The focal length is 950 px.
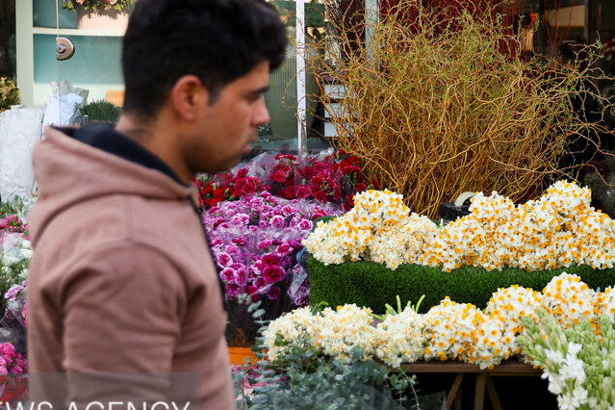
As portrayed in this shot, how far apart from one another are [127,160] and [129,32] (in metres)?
0.19

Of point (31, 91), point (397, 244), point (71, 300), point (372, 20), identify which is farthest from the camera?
point (31, 91)

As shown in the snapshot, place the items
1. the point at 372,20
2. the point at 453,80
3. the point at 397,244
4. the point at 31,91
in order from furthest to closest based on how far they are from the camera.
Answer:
the point at 31,91, the point at 372,20, the point at 453,80, the point at 397,244

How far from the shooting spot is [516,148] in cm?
410

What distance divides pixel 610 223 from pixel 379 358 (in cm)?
100

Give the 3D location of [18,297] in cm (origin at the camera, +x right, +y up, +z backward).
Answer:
(-108, -35, -371)

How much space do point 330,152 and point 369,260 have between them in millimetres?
1747

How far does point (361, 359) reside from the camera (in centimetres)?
274

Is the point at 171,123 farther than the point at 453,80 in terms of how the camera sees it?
No

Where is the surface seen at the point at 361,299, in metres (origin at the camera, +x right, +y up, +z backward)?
(0.19, -0.33, -3.28)

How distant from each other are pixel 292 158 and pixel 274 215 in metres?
0.84

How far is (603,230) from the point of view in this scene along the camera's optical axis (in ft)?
10.4

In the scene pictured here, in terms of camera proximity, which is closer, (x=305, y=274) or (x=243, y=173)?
(x=305, y=274)

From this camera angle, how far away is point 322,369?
2.65m

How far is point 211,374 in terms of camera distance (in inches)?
55.8

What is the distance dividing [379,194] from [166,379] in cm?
212

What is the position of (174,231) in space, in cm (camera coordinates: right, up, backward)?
(-18, -4, -133)

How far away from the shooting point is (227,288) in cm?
349

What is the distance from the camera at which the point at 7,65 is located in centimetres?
773

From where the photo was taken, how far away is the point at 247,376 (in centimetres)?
298

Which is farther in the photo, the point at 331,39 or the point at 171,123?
the point at 331,39

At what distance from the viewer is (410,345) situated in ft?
9.18

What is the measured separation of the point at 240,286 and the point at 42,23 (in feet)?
10.7
